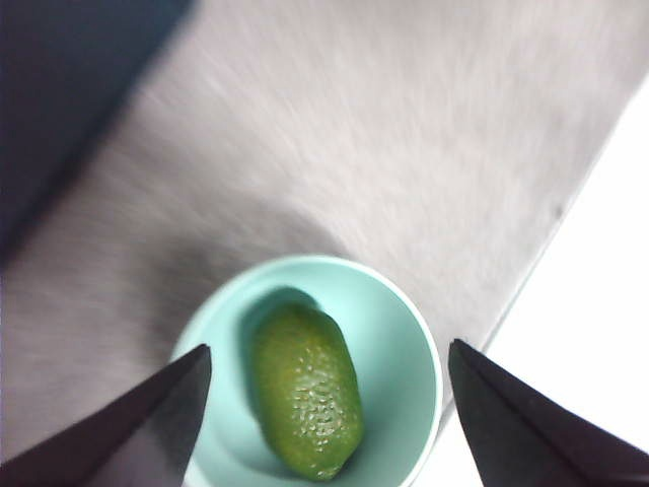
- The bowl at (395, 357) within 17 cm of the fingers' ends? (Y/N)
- Y.
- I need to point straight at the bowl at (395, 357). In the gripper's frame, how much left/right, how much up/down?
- 3.1 cm right, 6.4 cm down.
